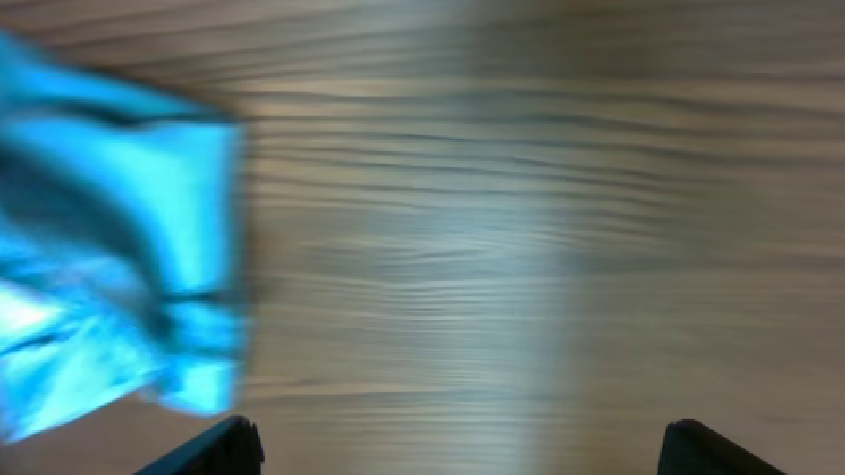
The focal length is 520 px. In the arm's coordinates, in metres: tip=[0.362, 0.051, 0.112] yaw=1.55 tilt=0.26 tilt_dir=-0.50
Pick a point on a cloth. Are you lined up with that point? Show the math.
Cloth: at (101, 313)
Where the gripper would land: (500, 155)
Offset right in the picture ≈ -0.172 m
Offset up in the picture ≈ -0.074 m
Picture right, in the arm's axes = (cos(yaw), sin(yaw)) = (cos(1.55), sin(1.55)) = (0.021, 1.000)
Picture up, in the arm's axes = (-sin(yaw), cos(yaw)) = (-1.000, 0.021)
Move = offset right · picture right + offset up · picture up = -0.172 · (0.021, 1.000) + (-0.074) · (-1.000, 0.021) = (0.070, -0.174) m
New position = tip + move = (0.362, 0.051) + (0.070, -0.174) = (0.432, -0.123) m
Distance to move = √(0.070² + (-0.174)²) = 0.188 m
Lined up (within 0.02 m)? 0.188 ≥ 0.02, so no
